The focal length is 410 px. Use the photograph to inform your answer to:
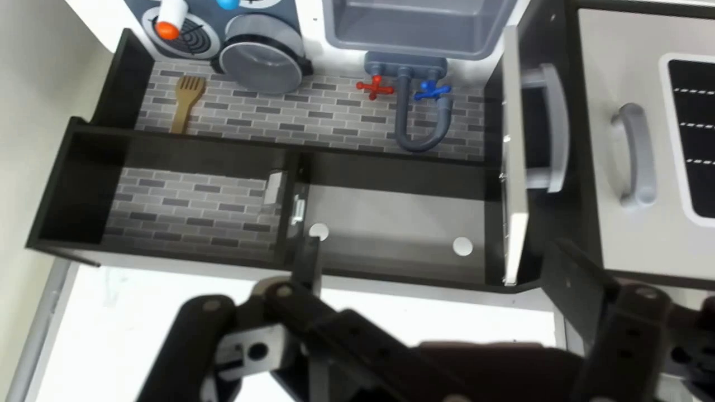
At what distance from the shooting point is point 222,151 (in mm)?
564

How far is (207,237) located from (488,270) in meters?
0.427

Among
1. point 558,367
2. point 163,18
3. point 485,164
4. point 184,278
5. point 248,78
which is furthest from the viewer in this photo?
point 184,278

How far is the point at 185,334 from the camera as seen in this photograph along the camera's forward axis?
0.316ft

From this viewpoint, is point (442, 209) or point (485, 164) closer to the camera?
point (485, 164)

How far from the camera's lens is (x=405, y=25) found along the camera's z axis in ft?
2.128

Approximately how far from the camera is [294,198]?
0.525m

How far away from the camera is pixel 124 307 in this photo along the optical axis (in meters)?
0.753

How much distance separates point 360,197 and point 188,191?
273 millimetres

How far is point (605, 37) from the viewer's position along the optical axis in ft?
1.378

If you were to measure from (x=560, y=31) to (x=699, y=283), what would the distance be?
0.916ft

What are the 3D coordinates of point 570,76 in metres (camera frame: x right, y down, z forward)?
(0.214, -0.127, 0.411)

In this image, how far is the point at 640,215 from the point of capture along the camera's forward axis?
14.28 inches

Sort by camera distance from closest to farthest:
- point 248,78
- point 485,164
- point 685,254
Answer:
point 685,254 → point 485,164 → point 248,78

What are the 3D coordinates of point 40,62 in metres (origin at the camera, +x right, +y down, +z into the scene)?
(-0.657, -0.293, 0.851)

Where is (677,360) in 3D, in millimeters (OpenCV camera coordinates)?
(90, 44, 115)

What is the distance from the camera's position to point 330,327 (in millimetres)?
92

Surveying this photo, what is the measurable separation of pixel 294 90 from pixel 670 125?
49.7 centimetres

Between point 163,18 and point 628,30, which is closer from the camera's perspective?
point 628,30

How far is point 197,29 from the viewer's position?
0.647 m

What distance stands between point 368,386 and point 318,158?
0.484 metres

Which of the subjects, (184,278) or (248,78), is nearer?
(248,78)

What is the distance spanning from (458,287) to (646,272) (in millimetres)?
217
